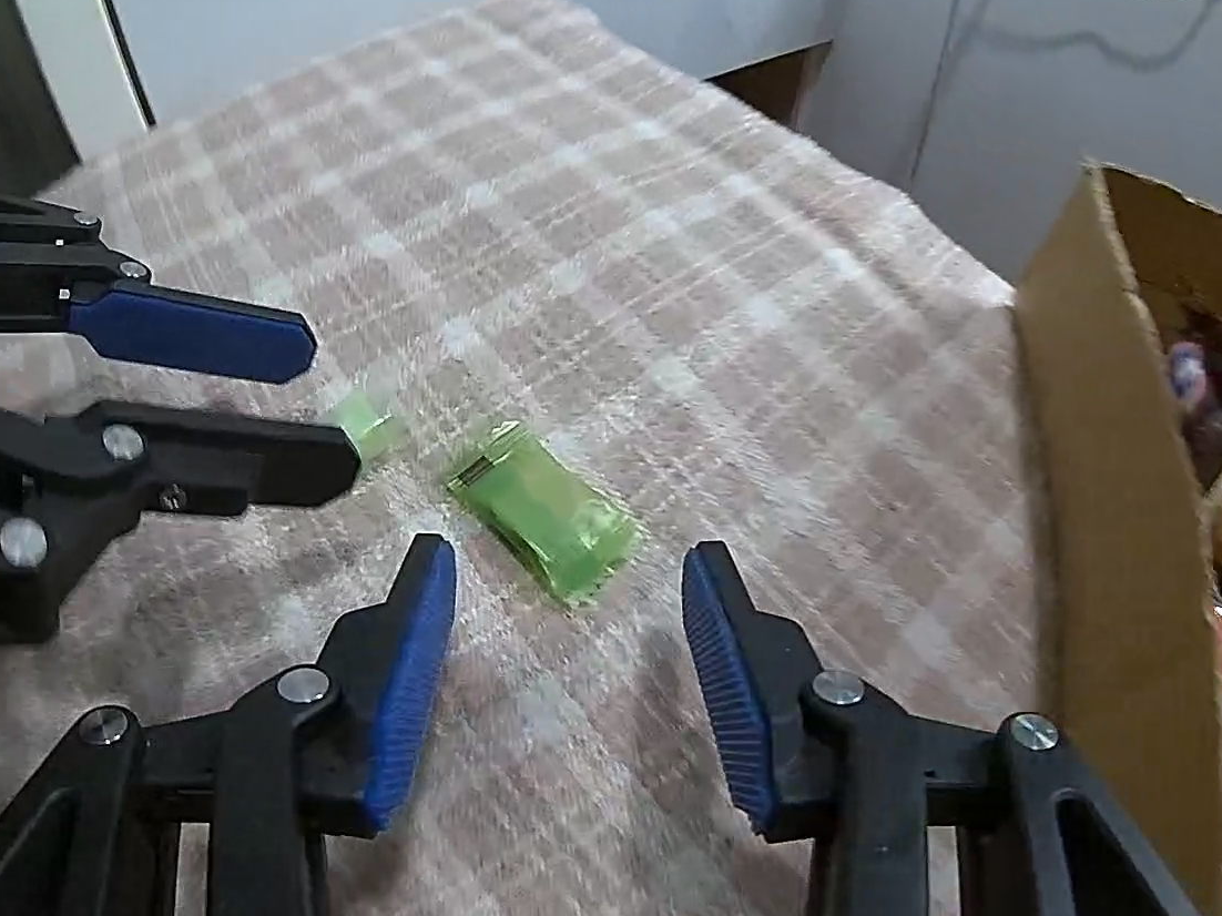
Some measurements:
The Euclidean distance from the larger green packet at (547, 510) to the small candy at (369, 427) measures 49mm.
The breadth of the larger green packet at (547, 510) is about 24mm.
